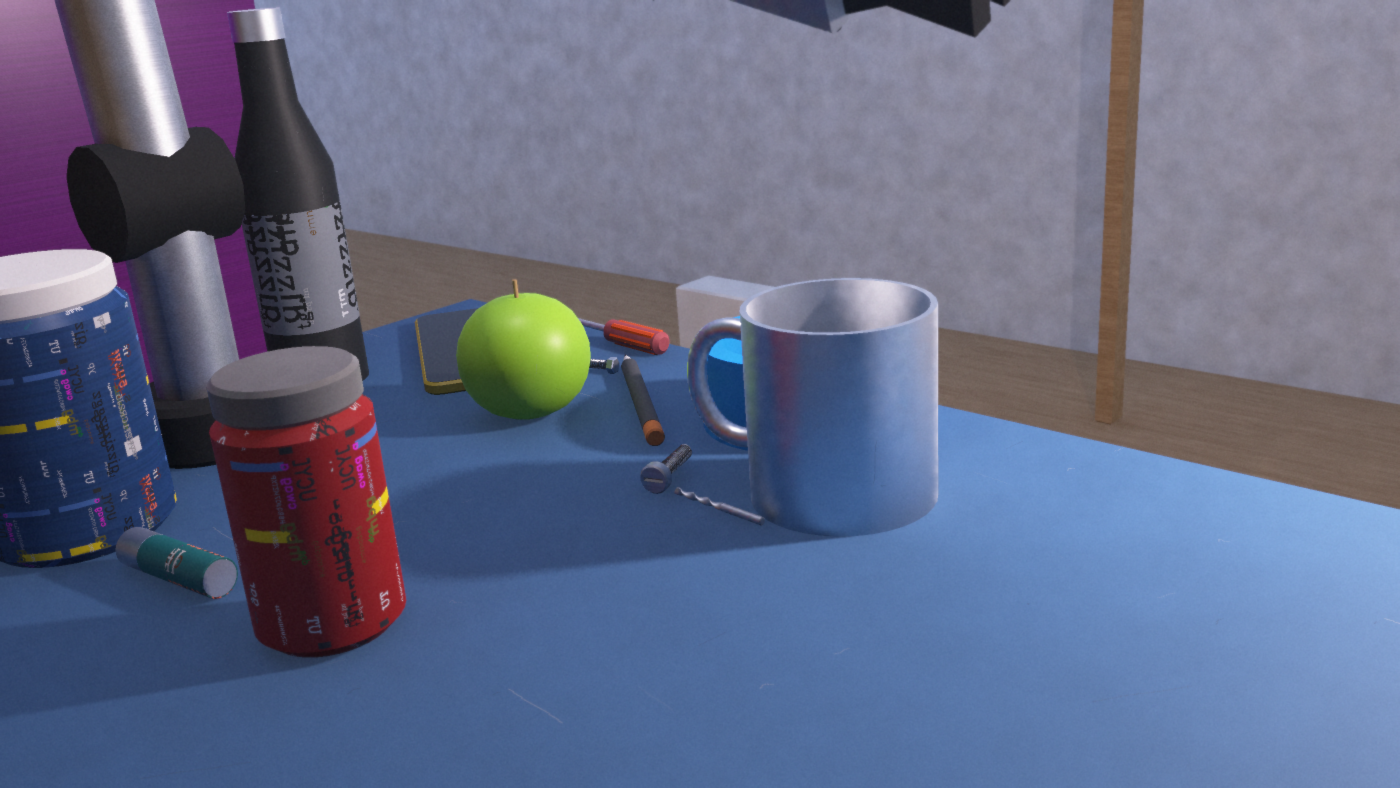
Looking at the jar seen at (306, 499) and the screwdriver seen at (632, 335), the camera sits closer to the jar.
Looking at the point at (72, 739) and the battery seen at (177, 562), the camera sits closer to the point at (72, 739).
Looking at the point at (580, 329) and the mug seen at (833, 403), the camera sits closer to the mug seen at (833, 403).
